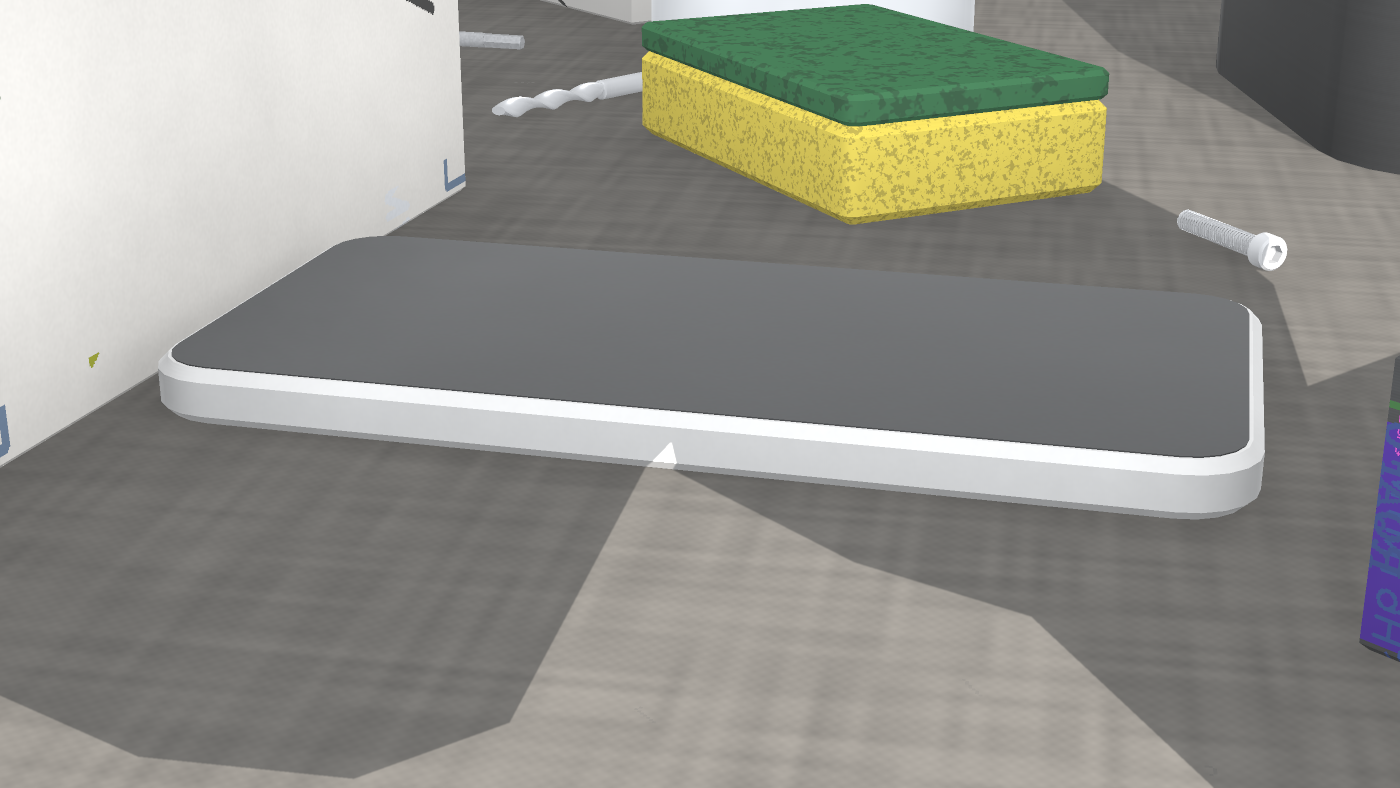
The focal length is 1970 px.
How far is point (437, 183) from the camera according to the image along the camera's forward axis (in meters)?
0.386

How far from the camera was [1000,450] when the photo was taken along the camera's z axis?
0.247 meters

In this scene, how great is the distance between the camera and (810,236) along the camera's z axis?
367 millimetres

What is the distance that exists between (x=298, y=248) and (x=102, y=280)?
59mm

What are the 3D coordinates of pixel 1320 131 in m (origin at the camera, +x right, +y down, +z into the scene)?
(0.136, -0.057, 0.432)

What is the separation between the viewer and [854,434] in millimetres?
251

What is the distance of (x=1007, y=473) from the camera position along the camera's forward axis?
24.7 centimetres

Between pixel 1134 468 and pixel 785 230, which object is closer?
pixel 1134 468

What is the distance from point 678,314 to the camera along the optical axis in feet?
0.970

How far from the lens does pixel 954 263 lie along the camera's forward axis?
0.350 m

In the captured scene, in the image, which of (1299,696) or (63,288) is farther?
(63,288)

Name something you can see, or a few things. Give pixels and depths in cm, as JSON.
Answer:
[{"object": "sponge", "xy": [875, 110], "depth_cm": 36.7}]

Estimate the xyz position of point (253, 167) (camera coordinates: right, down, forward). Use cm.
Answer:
(-7.1, -3.6, 31.6)

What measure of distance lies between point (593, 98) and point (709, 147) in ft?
0.235

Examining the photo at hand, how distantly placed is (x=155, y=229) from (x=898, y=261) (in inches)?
5.15

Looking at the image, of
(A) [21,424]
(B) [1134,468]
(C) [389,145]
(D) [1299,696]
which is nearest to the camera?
(D) [1299,696]

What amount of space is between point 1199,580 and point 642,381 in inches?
3.15

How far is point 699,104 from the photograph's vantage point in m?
0.420
